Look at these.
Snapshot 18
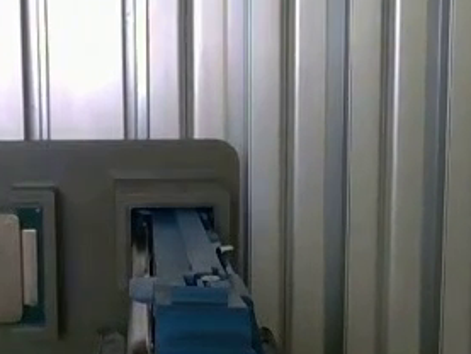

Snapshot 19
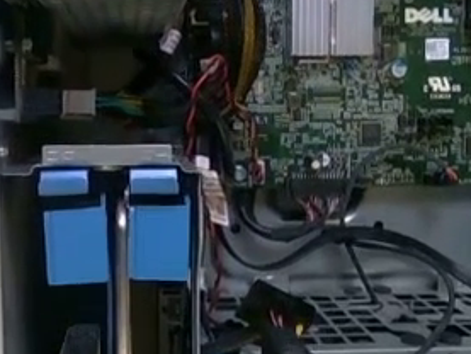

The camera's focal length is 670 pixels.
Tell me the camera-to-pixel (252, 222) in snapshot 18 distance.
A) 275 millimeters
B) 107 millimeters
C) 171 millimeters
A) 275 millimeters
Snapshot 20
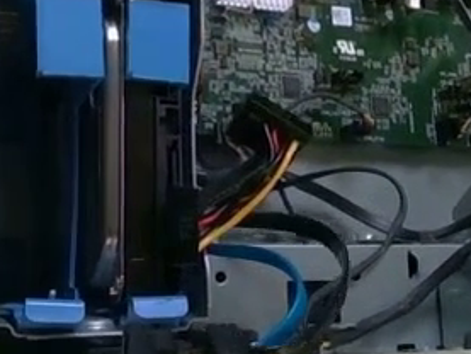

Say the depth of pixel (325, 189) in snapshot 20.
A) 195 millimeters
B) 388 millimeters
B) 388 millimeters
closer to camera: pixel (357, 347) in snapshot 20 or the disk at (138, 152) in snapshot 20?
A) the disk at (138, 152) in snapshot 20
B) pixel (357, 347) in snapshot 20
A) the disk at (138, 152) in snapshot 20
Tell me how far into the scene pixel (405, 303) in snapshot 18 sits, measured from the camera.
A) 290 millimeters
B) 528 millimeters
A) 290 millimeters
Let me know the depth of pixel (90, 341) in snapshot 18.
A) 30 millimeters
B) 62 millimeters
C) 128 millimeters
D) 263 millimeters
D) 263 millimeters
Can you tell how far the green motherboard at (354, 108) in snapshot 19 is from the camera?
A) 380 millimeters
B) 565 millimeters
A) 380 millimeters
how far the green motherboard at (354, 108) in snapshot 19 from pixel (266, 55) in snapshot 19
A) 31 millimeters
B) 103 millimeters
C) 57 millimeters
C) 57 millimeters
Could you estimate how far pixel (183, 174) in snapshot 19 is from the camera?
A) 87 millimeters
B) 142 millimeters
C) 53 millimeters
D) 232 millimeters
D) 232 millimeters
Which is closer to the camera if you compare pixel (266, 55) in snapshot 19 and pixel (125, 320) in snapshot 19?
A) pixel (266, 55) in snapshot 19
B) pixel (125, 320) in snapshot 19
B) pixel (125, 320) in snapshot 19
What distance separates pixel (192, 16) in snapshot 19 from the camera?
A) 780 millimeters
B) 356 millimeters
B) 356 millimeters
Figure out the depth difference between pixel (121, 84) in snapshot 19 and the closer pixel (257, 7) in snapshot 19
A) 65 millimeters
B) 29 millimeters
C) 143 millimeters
A) 65 millimeters
